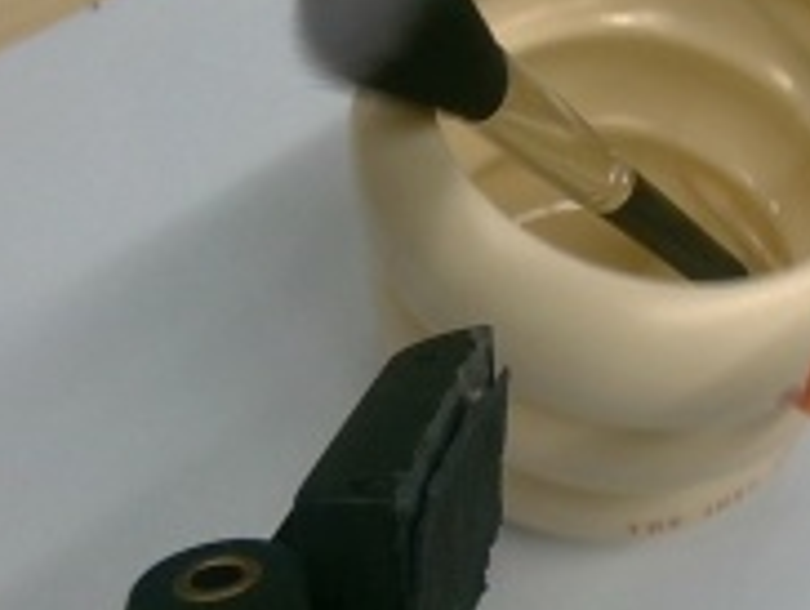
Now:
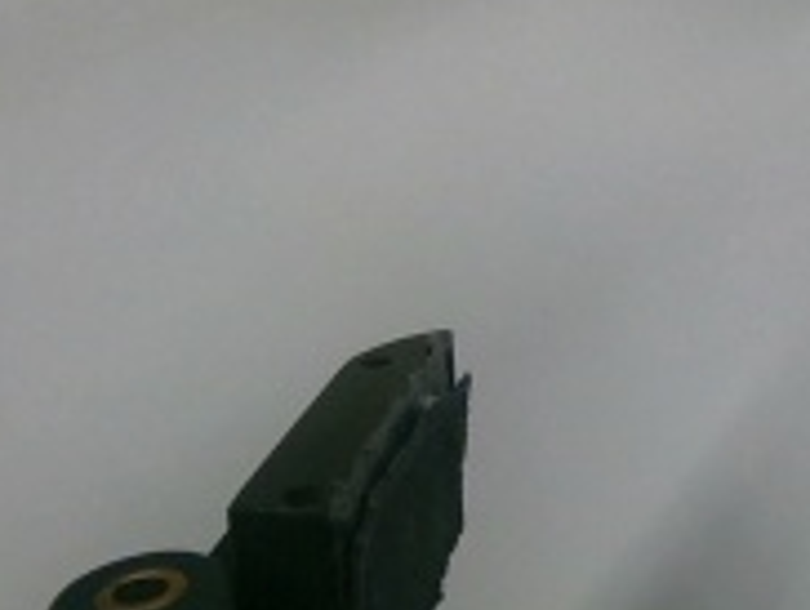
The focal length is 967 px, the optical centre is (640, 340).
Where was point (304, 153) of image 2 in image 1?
out of view
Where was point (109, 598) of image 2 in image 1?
on the gripper
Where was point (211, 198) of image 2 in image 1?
out of view
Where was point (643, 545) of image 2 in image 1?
out of view
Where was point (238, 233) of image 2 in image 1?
out of view
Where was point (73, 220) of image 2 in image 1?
out of view
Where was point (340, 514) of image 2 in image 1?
on the gripper
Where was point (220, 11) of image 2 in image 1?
out of view
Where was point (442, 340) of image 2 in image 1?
on the gripper
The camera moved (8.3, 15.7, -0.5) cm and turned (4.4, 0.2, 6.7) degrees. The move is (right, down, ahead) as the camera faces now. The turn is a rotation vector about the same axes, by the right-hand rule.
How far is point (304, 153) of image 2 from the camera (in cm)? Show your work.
In image 1: out of view, so can't triangulate
Depth ~ 18.7 cm
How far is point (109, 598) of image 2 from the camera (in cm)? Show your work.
In image 1: it moves with the camera, so can't triangulate
Depth ~ 6.5 cm
